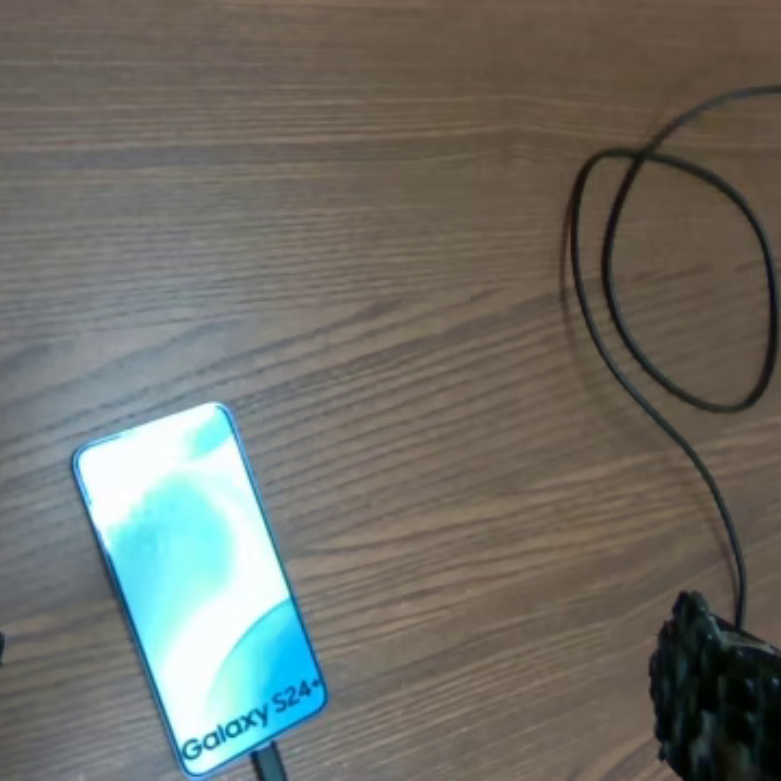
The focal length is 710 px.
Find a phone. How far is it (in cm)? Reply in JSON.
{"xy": [165, 478], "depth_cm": 32.4}
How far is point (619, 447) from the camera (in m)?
0.449
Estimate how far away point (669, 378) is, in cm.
47.6
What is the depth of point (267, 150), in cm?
37.9
